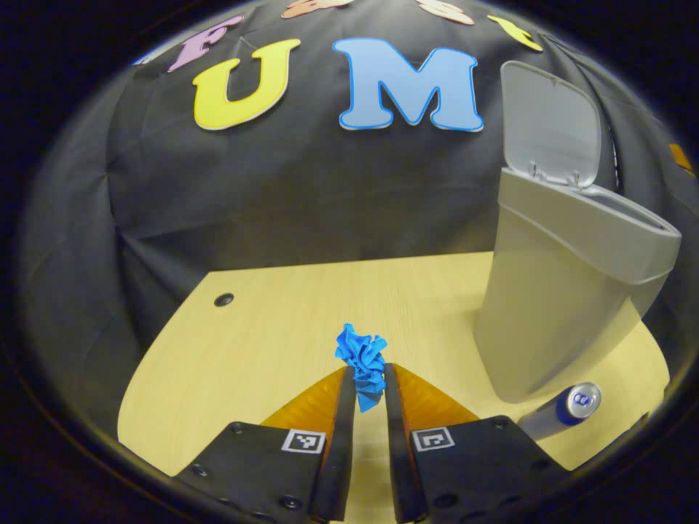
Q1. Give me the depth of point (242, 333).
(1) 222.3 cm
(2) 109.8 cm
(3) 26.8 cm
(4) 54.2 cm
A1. 4

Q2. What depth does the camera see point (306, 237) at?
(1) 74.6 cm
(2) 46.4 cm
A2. 1

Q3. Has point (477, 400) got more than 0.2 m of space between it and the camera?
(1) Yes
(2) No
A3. 1

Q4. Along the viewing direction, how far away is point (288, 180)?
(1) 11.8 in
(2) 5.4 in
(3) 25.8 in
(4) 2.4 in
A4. 3

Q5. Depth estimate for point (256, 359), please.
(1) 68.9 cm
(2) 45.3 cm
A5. 2

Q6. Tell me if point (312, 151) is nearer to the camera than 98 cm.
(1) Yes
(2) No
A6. 1

